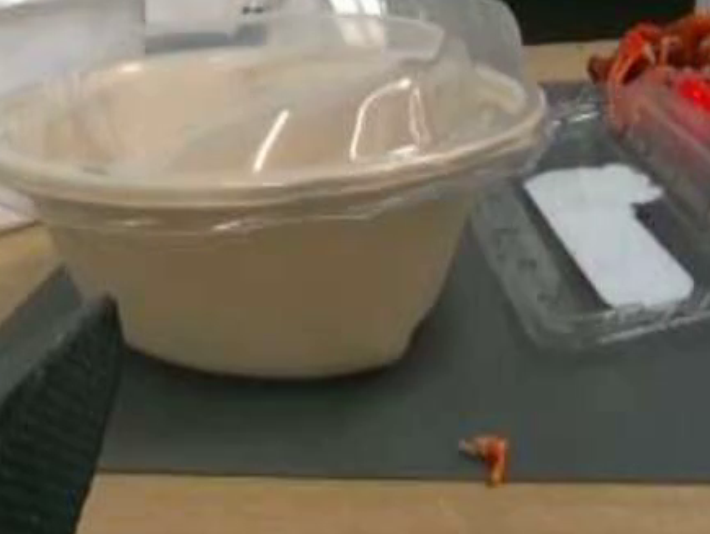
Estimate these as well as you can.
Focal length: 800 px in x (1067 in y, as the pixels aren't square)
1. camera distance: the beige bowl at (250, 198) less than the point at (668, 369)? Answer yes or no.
yes
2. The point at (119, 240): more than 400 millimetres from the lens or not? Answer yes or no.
no
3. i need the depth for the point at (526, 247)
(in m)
0.326 metres
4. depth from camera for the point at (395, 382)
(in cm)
26.0 centimetres
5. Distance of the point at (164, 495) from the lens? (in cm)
22.5 centimetres
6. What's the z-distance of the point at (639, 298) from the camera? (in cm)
28.0 centimetres
